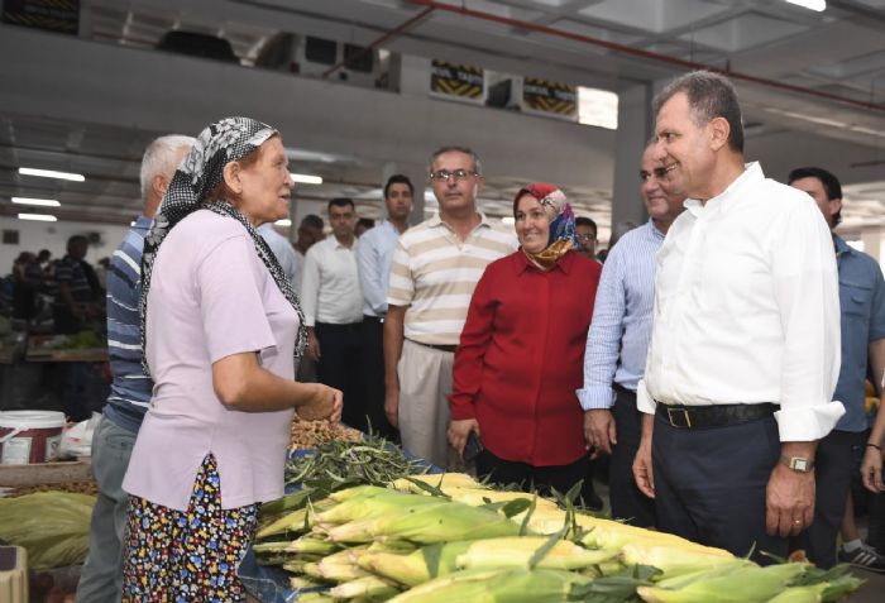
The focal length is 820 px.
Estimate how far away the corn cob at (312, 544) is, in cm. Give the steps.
Edge pixels: (287, 546), (339, 548)
Real span: about 9.0 cm
Span in the image = sqrt((339 - 287)^2 + (548 - 546)^2) = 52 px
Depth = focal length * real span / span in the image = 820 * 9.0 / 52 = 141.9 cm
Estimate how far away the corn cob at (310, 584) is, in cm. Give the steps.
Edge pixels: (291, 585), (326, 585)
Real span: about 6.0 cm
Span in the image = 326 - 291 = 35 px
Depth = focal length * real span / span in the image = 820 * 6.0 / 35 = 140.6 cm
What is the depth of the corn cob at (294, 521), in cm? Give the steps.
Edge pixels: (256, 538), (333, 505)
Real span: about 16.2 cm
Span in the image = sqrt((333 - 256)^2 + (538 - 505)^2) = 84 px
Depth = focal length * real span / span in the image = 820 * 16.2 / 84 = 158.1 cm
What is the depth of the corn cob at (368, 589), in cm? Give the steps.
Edge pixels: (329, 590), (399, 590)
Real span: about 10.8 cm
Span in the image = 399 - 329 = 70 px
Depth = focal length * real span / span in the image = 820 * 10.8 / 70 = 126.5 cm
